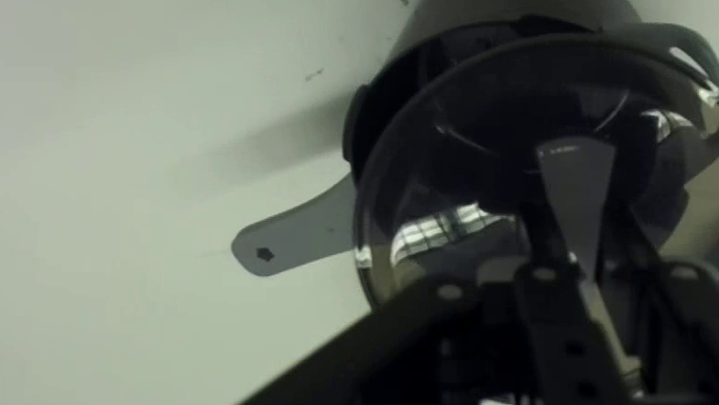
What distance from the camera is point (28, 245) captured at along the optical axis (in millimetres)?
439

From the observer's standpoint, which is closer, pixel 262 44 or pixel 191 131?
pixel 262 44

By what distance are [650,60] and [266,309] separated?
31.2 centimetres

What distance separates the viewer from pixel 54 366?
0.508m

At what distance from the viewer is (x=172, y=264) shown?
1.386 ft

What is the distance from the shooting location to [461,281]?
0.403 ft

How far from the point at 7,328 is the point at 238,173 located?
0.768ft

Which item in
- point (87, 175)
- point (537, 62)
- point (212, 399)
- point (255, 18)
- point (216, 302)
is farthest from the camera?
point (212, 399)

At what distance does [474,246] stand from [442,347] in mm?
79

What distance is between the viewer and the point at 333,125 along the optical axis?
1.104 feet

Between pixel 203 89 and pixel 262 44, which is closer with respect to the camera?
pixel 262 44

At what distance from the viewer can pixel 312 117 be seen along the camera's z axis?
0.337 meters

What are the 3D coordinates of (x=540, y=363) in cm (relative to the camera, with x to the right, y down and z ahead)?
(2.6, 2.3, 9.4)

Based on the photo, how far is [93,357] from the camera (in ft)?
1.618

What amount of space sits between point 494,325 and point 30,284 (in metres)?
0.413

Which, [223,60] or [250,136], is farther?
[250,136]

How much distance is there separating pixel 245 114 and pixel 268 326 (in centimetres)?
15.1

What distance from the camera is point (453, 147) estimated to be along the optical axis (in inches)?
7.12

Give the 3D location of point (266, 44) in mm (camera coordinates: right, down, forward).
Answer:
(-43, -74, 319)

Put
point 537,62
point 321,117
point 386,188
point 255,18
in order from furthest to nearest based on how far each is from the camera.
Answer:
point 321,117
point 255,18
point 386,188
point 537,62

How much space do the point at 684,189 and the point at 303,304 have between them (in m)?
0.281

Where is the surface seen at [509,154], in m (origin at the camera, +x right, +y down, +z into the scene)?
(0.041, -0.013, 0.178)

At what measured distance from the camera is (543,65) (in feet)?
0.549
